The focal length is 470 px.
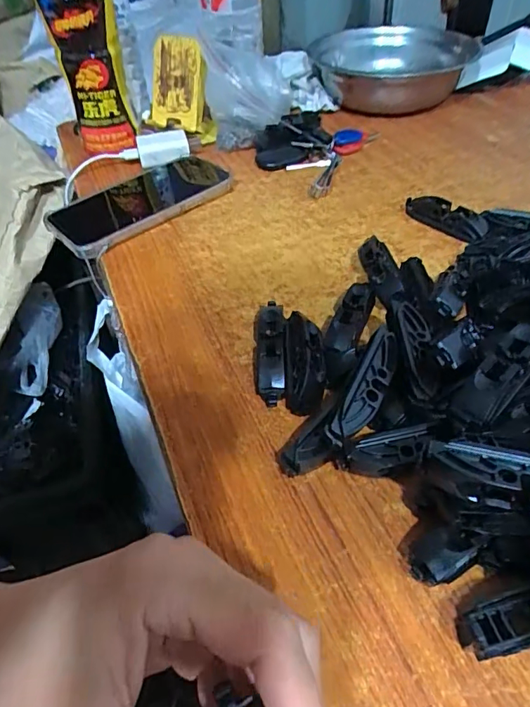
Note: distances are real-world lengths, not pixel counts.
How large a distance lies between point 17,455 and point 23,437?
28 mm

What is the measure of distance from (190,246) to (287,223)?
87 mm

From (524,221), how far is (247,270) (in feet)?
0.712

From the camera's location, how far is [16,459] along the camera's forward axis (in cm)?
68.2

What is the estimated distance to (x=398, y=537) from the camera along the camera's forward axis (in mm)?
223

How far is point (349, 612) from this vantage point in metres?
0.202

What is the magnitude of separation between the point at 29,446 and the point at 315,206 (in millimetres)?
546

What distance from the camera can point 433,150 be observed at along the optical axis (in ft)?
1.611

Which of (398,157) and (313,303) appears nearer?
(313,303)

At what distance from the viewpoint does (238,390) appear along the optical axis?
0.943 ft

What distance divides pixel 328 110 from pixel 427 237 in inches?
10.68

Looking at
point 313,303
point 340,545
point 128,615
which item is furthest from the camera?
point 313,303

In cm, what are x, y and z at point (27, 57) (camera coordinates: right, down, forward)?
(-57.3, -71.1, 113.9)

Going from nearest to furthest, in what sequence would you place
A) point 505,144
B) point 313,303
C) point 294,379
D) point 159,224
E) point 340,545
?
1. point 340,545
2. point 294,379
3. point 313,303
4. point 159,224
5. point 505,144

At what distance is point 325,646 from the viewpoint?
0.193 m

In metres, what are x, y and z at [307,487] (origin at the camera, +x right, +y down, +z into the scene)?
(0.022, 0.069, 0.244)

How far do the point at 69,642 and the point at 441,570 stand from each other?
0.480 ft

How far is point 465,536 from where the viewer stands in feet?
0.661

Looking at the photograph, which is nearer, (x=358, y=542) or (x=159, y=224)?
(x=358, y=542)

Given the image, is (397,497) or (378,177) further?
(378,177)

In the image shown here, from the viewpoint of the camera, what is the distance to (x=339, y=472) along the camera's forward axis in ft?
0.811

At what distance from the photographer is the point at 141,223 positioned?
414mm

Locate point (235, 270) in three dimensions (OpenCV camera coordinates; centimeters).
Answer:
(-2.4, -6.5, 37.3)
